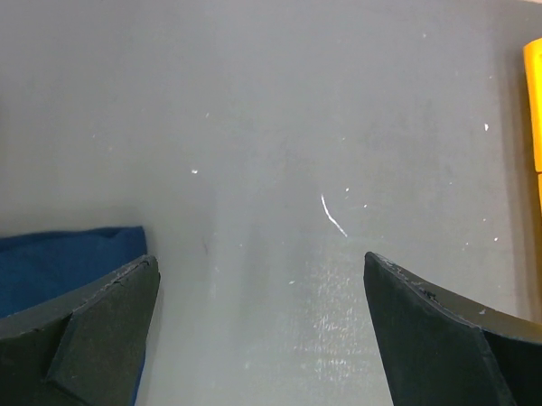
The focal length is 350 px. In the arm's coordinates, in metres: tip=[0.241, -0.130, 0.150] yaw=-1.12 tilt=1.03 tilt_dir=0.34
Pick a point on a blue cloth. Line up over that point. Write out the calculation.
Blue cloth: pixel (13, 274)
Where the gripper would land: (230, 266)
Gap right in the image ≈ -0.147 m
Gap up in the image ≈ -0.007 m
Image right, in the arm's axes = (cos(yaw), sin(yaw)) = (cos(-1.12), sin(-1.12)) = (0.436, -0.900)
Image up, in the arm's axes = (-sin(yaw), cos(yaw)) = (0.900, 0.436)
Move = gap right * image right + gap up * image up = -0.147 * (0.436, -0.900) + (-0.007) * (0.900, 0.436) = (-0.070, 0.129) m
Goal = tip + move = (0.241, -0.130) + (-0.070, 0.129) = (0.171, -0.001) m
Distance to move = sqrt((-0.070)^2 + 0.129^2) = 0.147 m
Lined up already (within 0.02 m)? 0.147 >= 0.02, so no
